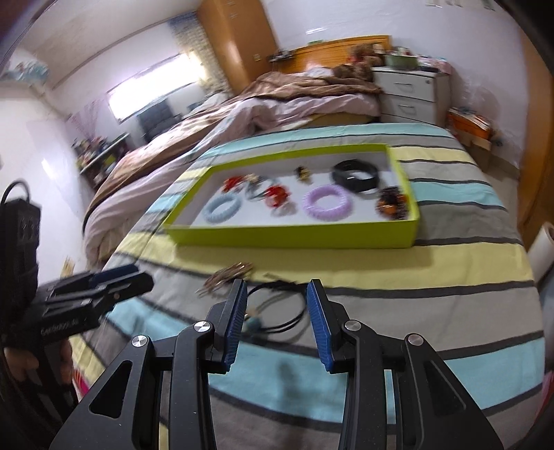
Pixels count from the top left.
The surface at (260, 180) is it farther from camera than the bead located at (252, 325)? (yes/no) yes
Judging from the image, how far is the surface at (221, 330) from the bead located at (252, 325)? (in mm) Straight line: 89 millimeters.
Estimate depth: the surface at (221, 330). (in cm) Roughly 7.8 centimeters from the viewpoint.
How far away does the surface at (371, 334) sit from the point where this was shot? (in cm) 7.0 centimeters or so.
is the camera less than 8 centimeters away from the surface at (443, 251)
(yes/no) no
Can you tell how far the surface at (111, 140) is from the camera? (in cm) 198.2 centimeters or so.
